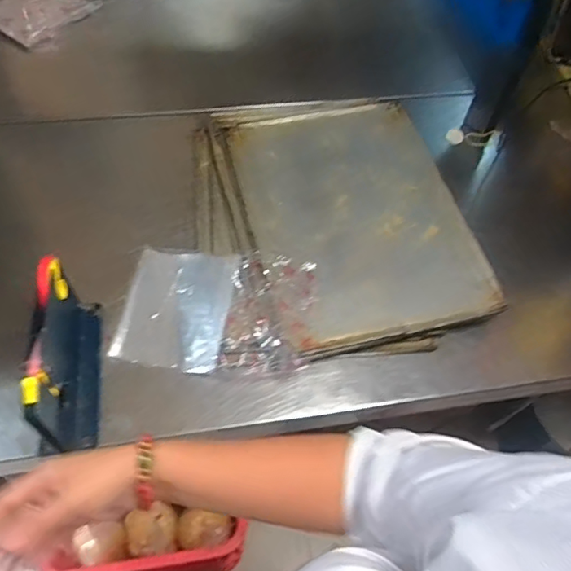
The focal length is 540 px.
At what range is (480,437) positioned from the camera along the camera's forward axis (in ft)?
4.477

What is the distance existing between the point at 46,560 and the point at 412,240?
0.803m

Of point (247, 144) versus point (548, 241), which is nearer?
point (247, 144)

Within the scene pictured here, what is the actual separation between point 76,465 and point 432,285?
0.549 m

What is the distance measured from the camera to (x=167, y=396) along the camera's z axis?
0.716m

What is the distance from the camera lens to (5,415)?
690 millimetres

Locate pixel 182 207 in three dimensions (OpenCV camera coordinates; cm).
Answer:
(-17.3, -13.1, 90.5)

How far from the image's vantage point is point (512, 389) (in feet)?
2.474

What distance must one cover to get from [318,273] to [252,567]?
2.586 feet

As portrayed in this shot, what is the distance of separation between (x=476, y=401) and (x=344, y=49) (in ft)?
3.335

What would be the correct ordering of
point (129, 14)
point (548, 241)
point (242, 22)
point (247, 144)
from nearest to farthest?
point (247, 144)
point (548, 241)
point (129, 14)
point (242, 22)

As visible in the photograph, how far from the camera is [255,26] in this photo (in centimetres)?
144.4

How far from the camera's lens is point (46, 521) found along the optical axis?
0.438 metres

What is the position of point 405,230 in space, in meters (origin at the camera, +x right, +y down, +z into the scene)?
(0.186, -0.086, 0.842)

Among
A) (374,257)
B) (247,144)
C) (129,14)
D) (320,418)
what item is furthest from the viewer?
(129,14)

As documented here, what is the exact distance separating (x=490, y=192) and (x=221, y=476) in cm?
84.9

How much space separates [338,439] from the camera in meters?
0.487

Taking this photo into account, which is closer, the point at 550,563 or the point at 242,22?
the point at 550,563

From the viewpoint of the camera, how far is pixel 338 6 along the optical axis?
1.390 metres

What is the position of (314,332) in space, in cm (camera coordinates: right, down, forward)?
(3.9, 6.4, 73.3)

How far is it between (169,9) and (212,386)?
97.5 centimetres

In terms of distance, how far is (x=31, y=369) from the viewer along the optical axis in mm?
574

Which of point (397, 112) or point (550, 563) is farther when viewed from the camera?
point (397, 112)
